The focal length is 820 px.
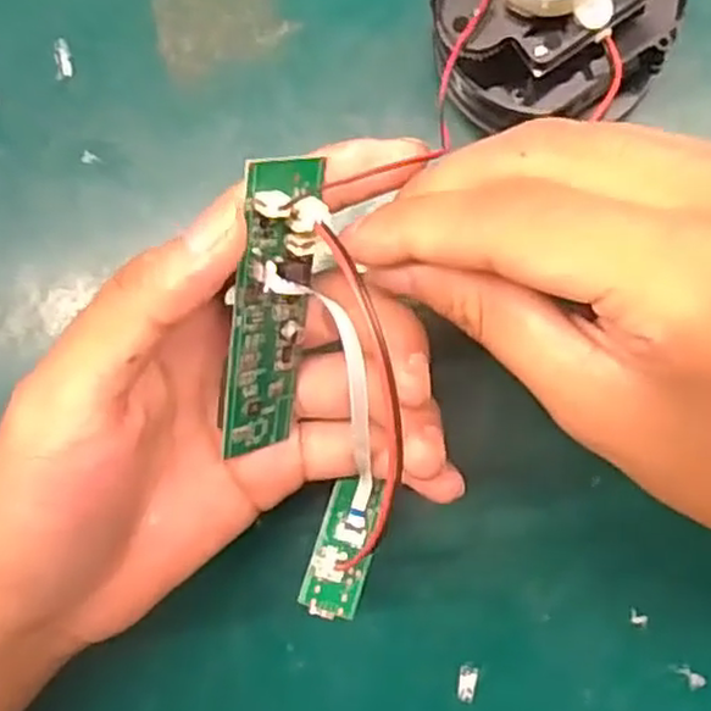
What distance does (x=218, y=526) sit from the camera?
0.24m

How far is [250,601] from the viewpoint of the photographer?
0.28m

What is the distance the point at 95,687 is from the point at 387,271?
0.19 metres

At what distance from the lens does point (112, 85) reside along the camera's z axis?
29.4 centimetres

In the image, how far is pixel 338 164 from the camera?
7.66 inches

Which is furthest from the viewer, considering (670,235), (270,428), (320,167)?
(270,428)

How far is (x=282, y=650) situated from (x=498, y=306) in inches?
6.27

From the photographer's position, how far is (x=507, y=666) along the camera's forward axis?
0.27 m

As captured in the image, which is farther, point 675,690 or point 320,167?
point 675,690

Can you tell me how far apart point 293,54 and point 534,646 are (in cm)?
21.4

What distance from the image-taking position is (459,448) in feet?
0.88

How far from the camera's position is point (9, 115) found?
298 millimetres

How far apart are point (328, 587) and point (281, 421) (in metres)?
0.05

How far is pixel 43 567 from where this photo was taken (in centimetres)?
19.5

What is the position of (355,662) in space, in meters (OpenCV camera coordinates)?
(0.000, 0.103, 0.276)

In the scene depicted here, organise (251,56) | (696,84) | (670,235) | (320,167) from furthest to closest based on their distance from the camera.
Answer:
(251,56), (696,84), (320,167), (670,235)

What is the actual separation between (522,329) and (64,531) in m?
0.11

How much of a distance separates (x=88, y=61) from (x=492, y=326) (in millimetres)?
194

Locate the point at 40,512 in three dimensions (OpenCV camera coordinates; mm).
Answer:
(-70, 35, 185)

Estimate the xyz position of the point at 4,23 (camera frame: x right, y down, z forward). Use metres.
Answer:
(-0.126, -0.119, 0.299)

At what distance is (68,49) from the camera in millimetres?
295

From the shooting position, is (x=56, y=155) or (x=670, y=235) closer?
(x=670, y=235)

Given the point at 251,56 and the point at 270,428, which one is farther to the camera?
the point at 251,56
